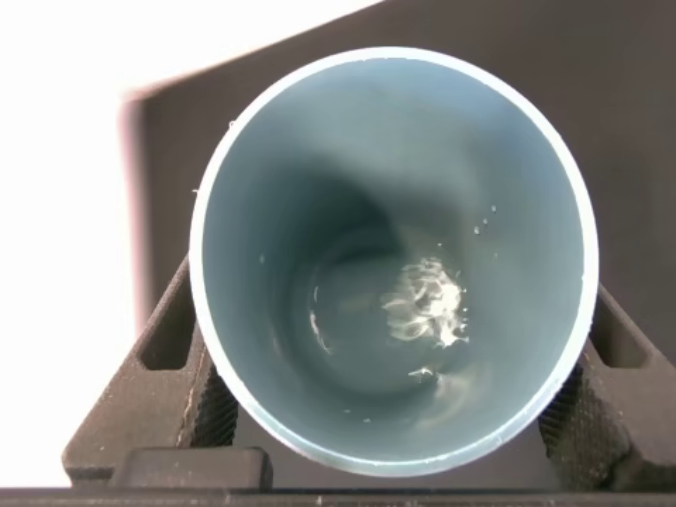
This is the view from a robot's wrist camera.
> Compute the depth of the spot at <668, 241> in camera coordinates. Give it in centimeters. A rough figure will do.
around 29 cm
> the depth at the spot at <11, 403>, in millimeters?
around 330 mm
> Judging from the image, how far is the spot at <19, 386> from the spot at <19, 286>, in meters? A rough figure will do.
around 0.08 m
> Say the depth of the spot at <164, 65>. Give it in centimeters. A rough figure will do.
around 46 cm
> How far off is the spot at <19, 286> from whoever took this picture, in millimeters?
around 353 mm
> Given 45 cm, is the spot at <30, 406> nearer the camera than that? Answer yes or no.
yes
